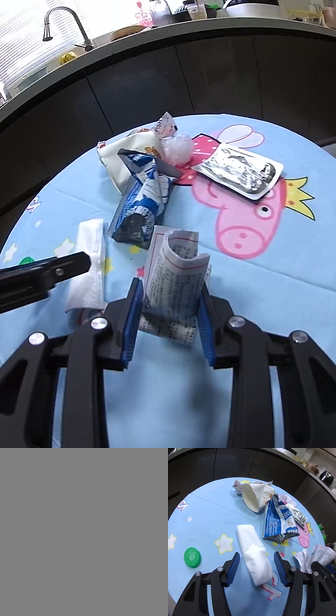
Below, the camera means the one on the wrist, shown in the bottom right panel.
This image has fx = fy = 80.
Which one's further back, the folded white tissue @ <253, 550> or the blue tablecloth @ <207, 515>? The blue tablecloth.
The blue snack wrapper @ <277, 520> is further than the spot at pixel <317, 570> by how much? Roughly 8.5 cm.
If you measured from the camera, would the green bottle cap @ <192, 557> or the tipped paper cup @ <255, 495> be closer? The green bottle cap.
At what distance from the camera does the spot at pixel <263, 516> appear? Roughly 20.2 cm.
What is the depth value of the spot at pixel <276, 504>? Roughly 16.8 cm.
